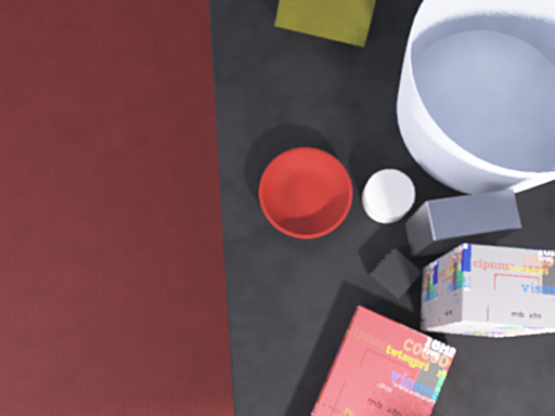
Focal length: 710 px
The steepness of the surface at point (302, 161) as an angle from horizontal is 42°.
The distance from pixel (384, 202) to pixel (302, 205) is 8.2 centimeters.
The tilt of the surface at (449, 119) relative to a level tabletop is 0°.
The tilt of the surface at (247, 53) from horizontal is 0°.
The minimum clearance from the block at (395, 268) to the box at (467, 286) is 0.4 centimeters.
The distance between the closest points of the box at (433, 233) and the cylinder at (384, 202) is 0.7 centimeters.
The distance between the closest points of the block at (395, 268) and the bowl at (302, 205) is 5.4 centimeters.
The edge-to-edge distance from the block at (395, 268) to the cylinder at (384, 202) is 2.8 centimeters.
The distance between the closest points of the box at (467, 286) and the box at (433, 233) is 1.3 centimeters.
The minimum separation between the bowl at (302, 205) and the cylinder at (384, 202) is 1.2 centimeters.
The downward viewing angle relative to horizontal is 78°.
